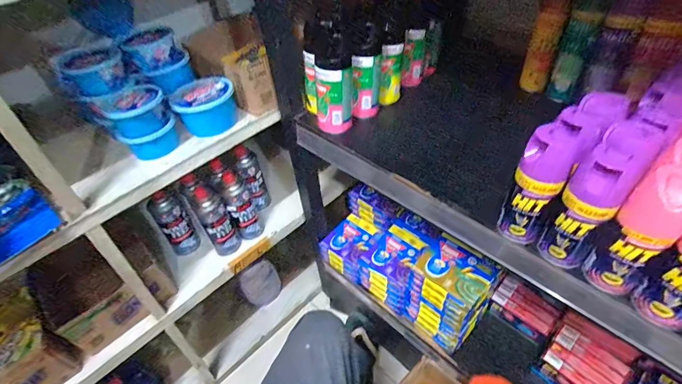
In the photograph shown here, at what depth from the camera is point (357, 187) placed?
101.3cm

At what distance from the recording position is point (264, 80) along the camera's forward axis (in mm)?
681

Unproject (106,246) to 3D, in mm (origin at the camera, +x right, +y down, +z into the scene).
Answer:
(-412, 96, 631)

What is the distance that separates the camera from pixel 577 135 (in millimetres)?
392

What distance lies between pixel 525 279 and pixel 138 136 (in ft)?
2.780

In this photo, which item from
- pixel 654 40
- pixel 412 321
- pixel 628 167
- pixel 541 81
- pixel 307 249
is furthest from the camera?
pixel 307 249

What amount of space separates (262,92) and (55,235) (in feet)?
1.331

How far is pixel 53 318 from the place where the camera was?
0.811 metres

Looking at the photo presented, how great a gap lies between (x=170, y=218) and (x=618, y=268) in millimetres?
806

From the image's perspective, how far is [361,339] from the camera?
1.013m

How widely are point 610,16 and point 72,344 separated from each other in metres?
1.130

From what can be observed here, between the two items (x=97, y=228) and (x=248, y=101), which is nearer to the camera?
(x=97, y=228)

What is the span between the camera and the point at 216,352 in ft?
3.584

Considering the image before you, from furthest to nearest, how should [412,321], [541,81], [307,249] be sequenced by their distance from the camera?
[307,249]
[412,321]
[541,81]

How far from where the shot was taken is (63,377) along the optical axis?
67.3cm

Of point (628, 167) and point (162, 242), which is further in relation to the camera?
point (162, 242)

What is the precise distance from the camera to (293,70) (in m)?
0.678

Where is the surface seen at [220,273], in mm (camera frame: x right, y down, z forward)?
(-287, 193, 857)

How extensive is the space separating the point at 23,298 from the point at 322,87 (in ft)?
2.470

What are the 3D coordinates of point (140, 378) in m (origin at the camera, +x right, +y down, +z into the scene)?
(-0.505, 0.470, 0.905)

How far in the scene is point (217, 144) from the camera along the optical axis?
26.70 inches

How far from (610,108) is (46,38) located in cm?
91.2
